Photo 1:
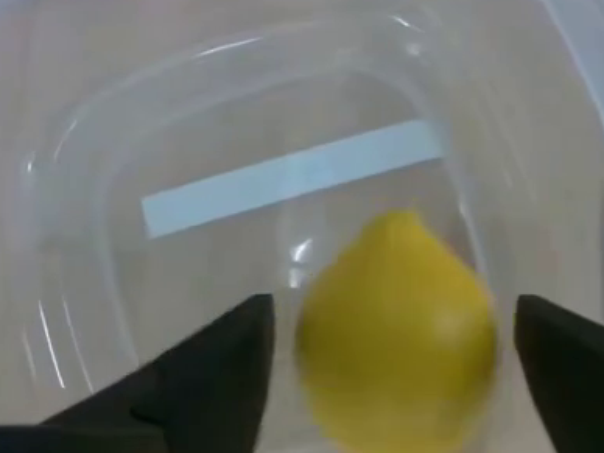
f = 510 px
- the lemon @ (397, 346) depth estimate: 9.8 cm.
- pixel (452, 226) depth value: 14.2 cm.
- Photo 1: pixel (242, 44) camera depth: 15.3 cm.
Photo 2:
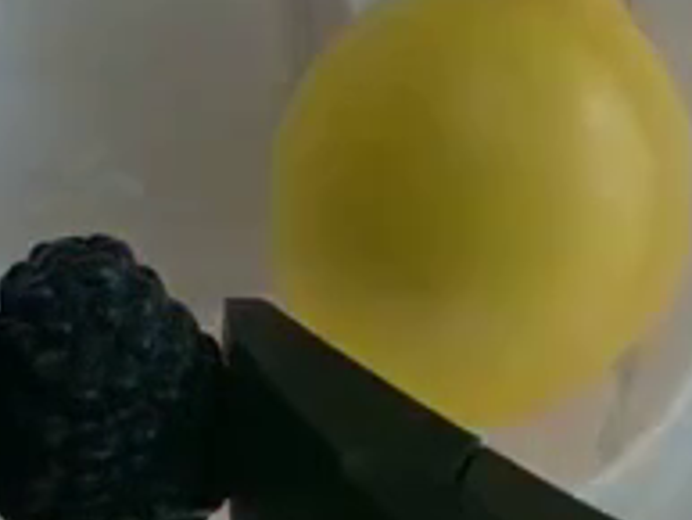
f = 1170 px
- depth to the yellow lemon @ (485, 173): 12.1 cm.
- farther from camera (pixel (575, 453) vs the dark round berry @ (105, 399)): Pixel (575, 453).
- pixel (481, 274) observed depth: 12.2 cm.
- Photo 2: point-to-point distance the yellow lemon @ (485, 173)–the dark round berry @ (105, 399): 4.6 cm.
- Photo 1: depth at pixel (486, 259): 14.0 cm.
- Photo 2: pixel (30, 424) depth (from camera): 9.4 cm.
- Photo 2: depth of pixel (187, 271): 16.0 cm.
